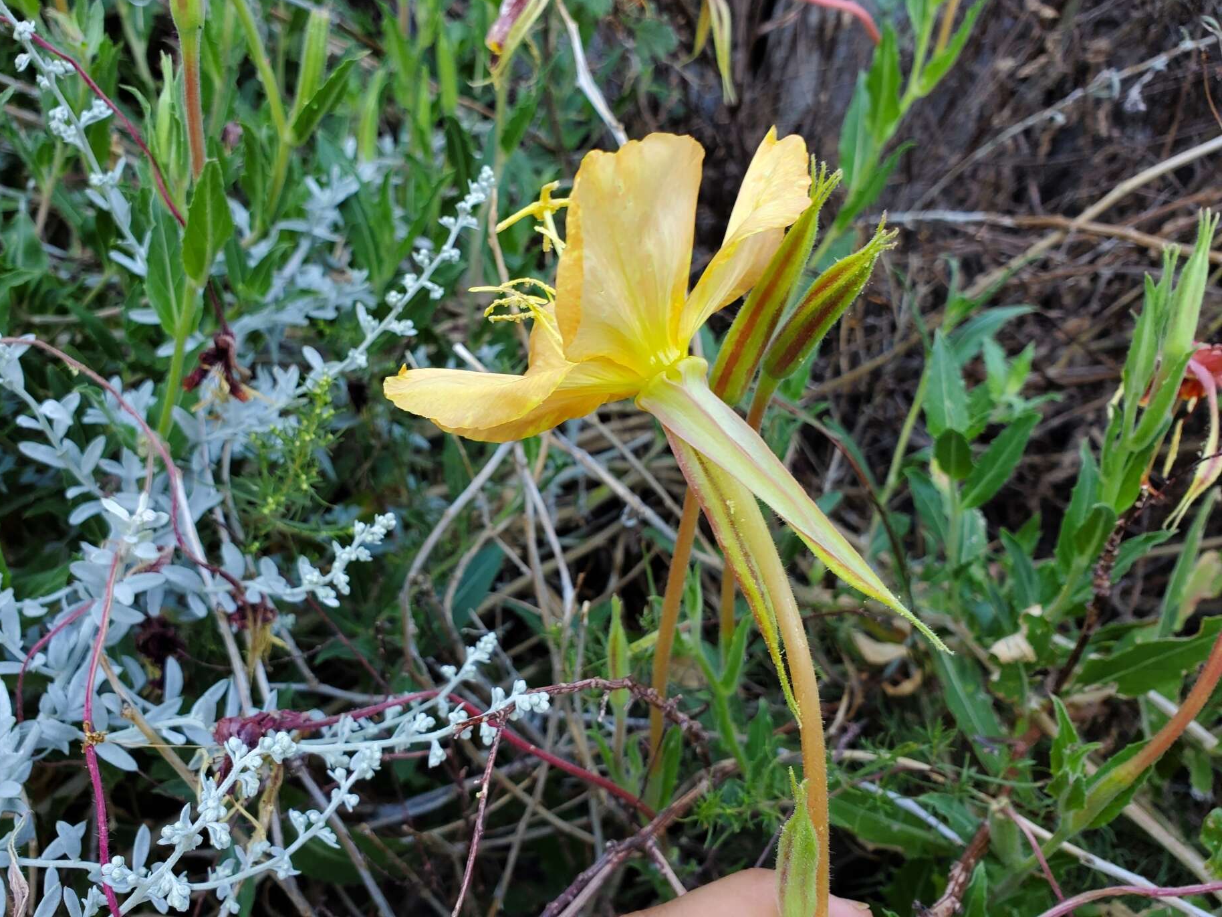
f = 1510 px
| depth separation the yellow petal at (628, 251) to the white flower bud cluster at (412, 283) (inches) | 3 |
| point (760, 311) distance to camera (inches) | 7 |
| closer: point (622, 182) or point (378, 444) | point (622, 182) |
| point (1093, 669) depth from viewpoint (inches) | 9 |
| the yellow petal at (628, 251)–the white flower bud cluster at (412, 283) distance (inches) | 3 |
